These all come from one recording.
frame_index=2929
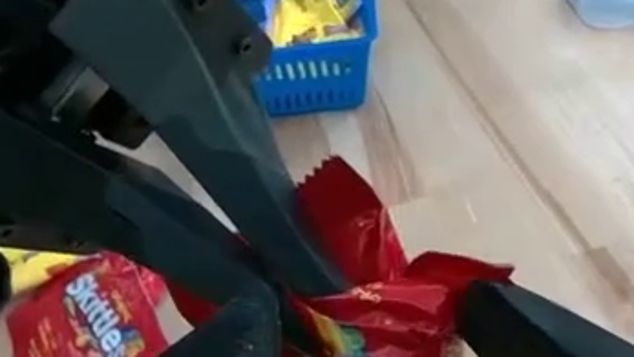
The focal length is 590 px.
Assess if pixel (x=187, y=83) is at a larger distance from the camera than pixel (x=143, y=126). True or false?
false
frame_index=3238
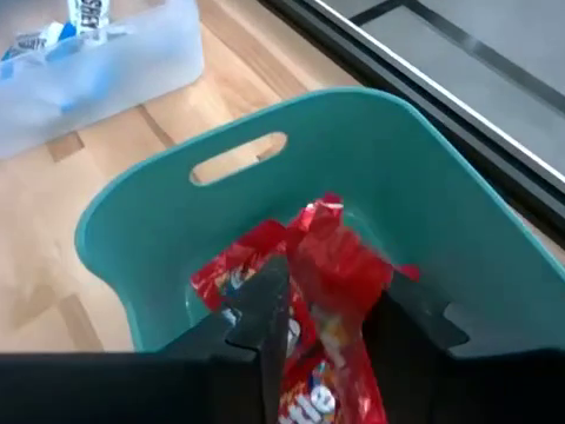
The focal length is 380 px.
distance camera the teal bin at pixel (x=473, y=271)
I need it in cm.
15.8 cm
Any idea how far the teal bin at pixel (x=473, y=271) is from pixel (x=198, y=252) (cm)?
13.2 cm
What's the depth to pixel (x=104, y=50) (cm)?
24.0 cm
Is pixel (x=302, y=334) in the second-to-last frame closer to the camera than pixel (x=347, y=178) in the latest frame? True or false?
true
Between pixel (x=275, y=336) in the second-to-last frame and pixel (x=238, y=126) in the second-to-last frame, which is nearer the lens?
pixel (x=275, y=336) in the second-to-last frame
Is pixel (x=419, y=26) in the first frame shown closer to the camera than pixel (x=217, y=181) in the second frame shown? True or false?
false
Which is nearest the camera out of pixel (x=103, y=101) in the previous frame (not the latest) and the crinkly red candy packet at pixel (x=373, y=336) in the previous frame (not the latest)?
the crinkly red candy packet at pixel (x=373, y=336) in the previous frame (not the latest)
